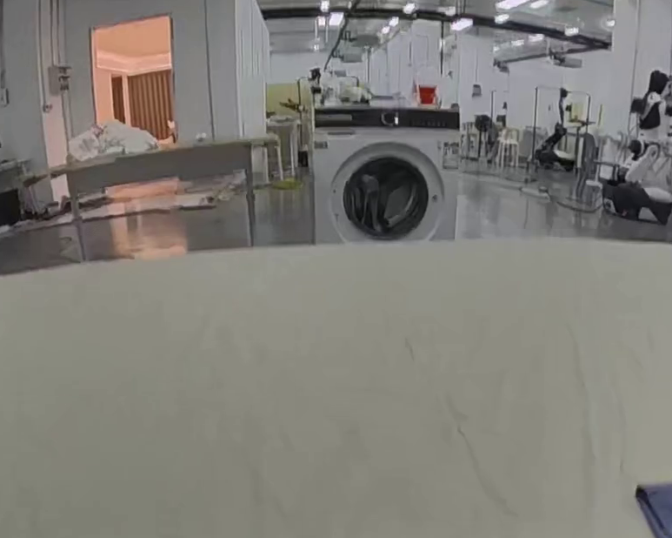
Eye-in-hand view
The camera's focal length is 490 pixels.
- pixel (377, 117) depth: 73.5in
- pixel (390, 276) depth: 28.8in
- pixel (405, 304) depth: 24.5in
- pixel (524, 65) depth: 285.7in
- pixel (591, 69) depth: 281.7in
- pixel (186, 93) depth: 245.5in
